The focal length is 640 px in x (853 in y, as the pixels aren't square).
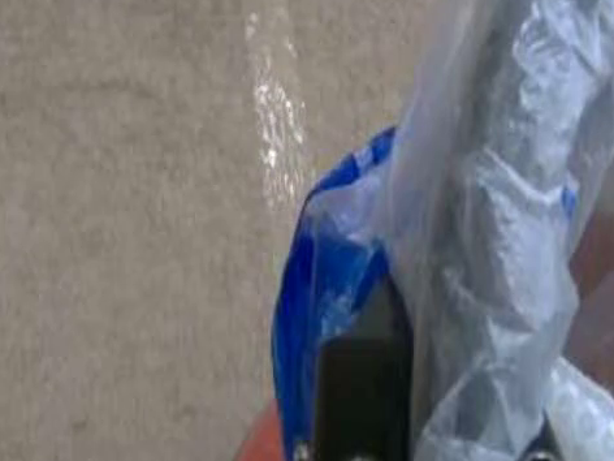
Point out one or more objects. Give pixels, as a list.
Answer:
- crinkled liner [509,181]

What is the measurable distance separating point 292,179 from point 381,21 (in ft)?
0.525

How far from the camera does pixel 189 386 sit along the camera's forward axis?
0.426 metres

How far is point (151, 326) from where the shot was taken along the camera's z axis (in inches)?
17.03

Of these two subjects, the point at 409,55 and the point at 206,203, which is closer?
the point at 206,203

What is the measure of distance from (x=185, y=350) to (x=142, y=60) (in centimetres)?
17.4

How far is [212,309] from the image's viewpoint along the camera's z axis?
17.71 inches

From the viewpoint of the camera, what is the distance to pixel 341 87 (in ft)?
1.808

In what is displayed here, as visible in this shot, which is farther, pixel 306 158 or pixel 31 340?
pixel 306 158

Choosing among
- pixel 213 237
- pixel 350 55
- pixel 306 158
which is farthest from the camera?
pixel 350 55

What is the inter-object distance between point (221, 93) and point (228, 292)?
0.125 meters

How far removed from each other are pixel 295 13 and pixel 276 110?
7.8 cm

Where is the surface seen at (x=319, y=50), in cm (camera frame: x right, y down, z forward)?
(1.2, -11.3, 55.6)

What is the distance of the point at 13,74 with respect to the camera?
46.5 cm

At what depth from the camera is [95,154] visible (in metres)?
0.463

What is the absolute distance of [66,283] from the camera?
1.396 feet

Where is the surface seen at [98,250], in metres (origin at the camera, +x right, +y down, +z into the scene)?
(-0.139, 0.011, 0.440)

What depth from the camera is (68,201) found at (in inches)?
17.53
